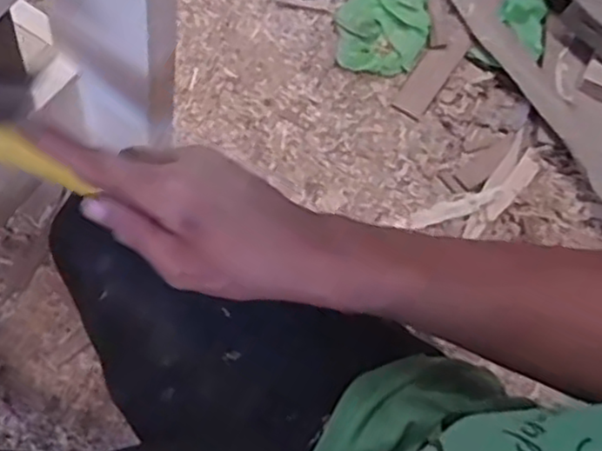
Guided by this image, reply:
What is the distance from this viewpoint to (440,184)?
3.091 ft

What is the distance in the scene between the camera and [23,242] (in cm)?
87.1

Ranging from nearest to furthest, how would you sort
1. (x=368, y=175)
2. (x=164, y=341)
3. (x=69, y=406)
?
1. (x=164, y=341)
2. (x=69, y=406)
3. (x=368, y=175)

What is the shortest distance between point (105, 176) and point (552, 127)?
72.1 centimetres

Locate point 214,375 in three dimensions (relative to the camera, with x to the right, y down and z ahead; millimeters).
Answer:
(-69, 115, 529)

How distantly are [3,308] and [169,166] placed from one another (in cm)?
55.2

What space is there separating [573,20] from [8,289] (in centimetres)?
79.9

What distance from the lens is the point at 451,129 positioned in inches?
37.89

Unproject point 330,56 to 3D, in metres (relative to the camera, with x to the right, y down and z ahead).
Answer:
(0.035, -0.234, 0.957)

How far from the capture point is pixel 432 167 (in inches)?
37.23

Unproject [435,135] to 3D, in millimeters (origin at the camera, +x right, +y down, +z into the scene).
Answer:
(172, -121, 956)

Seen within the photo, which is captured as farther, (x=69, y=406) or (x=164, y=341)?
(x=69, y=406)

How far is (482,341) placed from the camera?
42.3 centimetres

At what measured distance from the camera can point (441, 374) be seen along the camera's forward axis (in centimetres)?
53.7

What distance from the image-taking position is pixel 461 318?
41.7 cm

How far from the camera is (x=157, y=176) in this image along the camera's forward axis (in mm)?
374

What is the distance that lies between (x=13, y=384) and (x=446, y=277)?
60.7cm

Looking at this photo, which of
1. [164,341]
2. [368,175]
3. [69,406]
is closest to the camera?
[164,341]

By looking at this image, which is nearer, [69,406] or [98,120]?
[98,120]

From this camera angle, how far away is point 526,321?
0.416 metres

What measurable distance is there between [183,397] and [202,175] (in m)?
0.220

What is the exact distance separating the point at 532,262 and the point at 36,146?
0.941 ft
